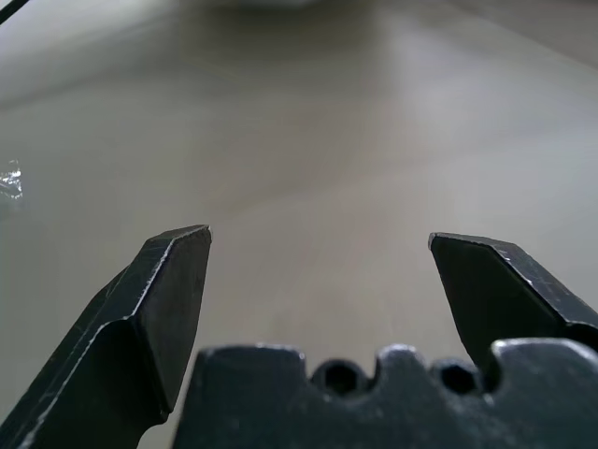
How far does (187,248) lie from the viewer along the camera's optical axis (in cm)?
8.3

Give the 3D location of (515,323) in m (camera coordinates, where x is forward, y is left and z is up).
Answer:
(0.068, -0.041, -0.018)

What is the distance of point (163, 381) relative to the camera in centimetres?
6.5

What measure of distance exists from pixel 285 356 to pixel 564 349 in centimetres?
4.1

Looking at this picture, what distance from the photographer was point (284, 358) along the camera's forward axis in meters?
0.06

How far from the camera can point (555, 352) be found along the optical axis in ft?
0.17

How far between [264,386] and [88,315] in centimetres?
3.1

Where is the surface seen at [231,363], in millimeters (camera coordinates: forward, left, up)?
(54, 9, -20)

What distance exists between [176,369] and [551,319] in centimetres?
6.7

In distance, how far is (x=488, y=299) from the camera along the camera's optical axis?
0.08 m

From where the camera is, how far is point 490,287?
0.247ft

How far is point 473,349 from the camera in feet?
0.27

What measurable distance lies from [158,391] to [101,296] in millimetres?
19

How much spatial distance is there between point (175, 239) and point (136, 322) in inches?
0.94

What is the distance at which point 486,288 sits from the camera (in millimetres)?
76

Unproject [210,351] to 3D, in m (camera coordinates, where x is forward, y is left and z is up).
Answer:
(0.054, 0.012, -0.019)

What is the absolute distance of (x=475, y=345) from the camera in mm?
81
